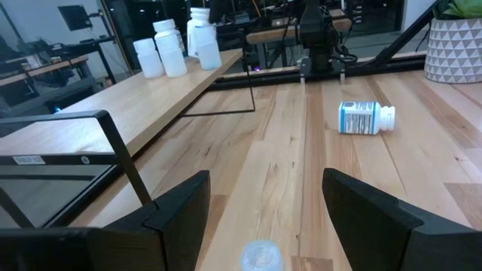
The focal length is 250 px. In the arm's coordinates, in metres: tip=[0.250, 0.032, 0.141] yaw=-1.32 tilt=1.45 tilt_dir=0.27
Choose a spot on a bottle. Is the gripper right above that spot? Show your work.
Bottle: pixel (365, 117)
Going straight down, the gripper lands: below the image
Gap right in the image ≈ 0.170 m
Gap up in the image ≈ 0.276 m
Image right, in the arm's axes = (cos(yaw), sin(yaw)) = (cos(-1.32), sin(-1.32)) = (0.248, -0.969)
Image up, in the arm's axes = (-sin(yaw), cos(yaw)) = (0.969, 0.248)
Move = gap right × image right + gap up × image up = 0.170 × (0.248, -0.969) + 0.276 × (0.969, 0.248) = (0.310, -0.096) m
Goal = tip + move = (0.250, 0.032) + (0.310, -0.096) = (0.560, -0.064) m
Distance to move = √(0.310² + (-0.096)²) = 0.325 m
Lined up (within 0.02 m)? 0.325 ≥ 0.02, so no
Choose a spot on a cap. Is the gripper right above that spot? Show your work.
Cap: pixel (166, 25)
Going straight down, the gripper lands: below the image
Gap right in the image ≈ -0.122 m
Gap up in the image ≈ 0.336 m
Image right, in the arm's axes = (cos(yaw), sin(yaw)) = (cos(-1.32), sin(-1.32)) = (0.248, -0.969)
Image up, in the arm's axes = (-sin(yaw), cos(yaw)) = (0.969, 0.248)
Move = gap right × image right + gap up × image up = -0.122 × (0.248, -0.969) + 0.336 × (0.969, 0.248) = (0.295, 0.202) m
Goal = tip + move = (0.250, 0.032) + (0.295, 0.202) = (0.545, 0.234) m
Distance to move = √(0.295² + 0.202²) = 0.358 m
Lined up (within 0.02 m)? 0.358 ≥ 0.02, so no
